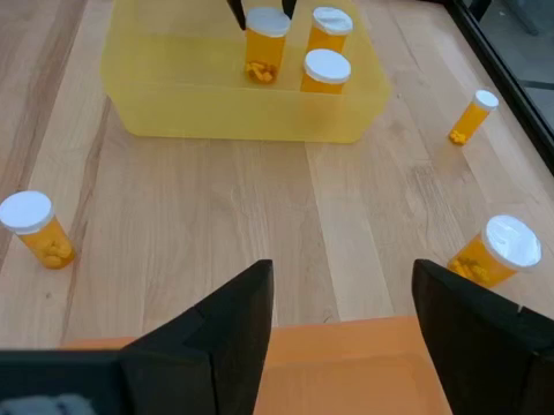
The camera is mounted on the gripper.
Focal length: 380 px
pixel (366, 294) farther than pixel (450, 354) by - 21.6 cm
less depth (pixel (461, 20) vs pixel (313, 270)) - Pixel (313, 270)
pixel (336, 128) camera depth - 36.5 cm
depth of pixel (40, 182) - 31.1 cm
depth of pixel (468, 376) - 7.3 cm
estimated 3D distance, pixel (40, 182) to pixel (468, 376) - 33.3 cm
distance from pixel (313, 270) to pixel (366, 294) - 4.7 cm
